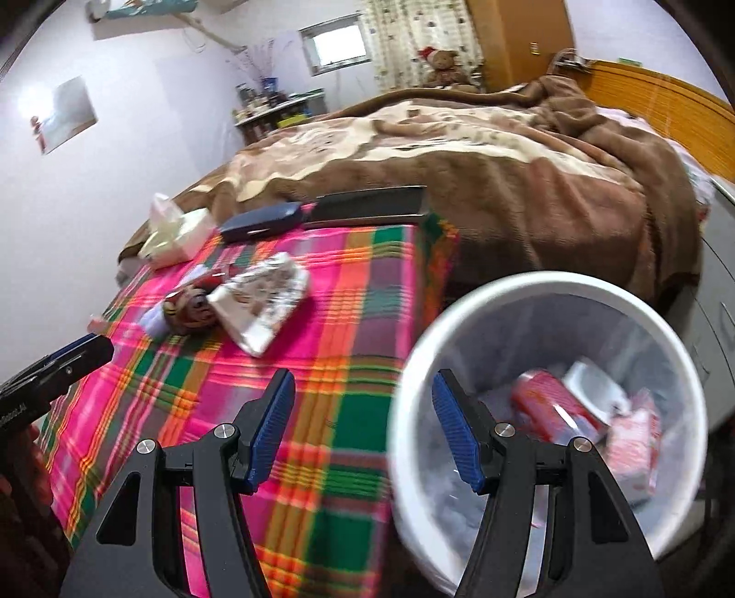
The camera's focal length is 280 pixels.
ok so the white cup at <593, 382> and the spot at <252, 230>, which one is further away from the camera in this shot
spot at <252, 230>

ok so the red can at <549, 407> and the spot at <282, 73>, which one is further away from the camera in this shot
spot at <282, 73>

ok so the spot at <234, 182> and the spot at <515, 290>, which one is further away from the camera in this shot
spot at <234, 182>

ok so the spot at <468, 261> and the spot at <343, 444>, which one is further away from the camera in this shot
spot at <468, 261>

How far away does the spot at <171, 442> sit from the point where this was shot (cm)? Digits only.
17.6

